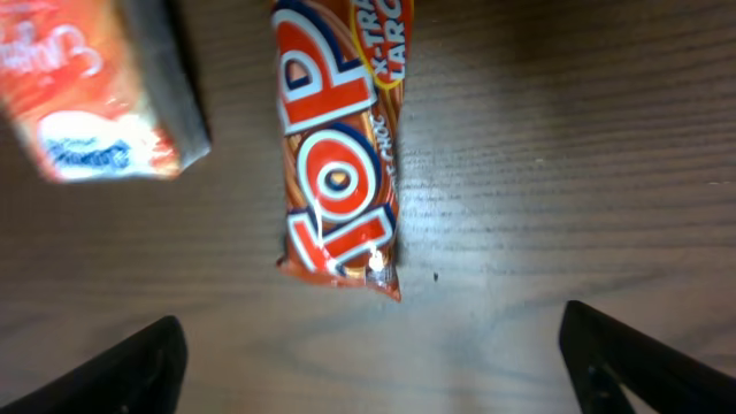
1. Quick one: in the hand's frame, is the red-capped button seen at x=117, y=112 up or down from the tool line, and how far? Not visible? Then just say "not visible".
not visible
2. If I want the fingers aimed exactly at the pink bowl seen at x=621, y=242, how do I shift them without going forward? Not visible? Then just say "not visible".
not visible
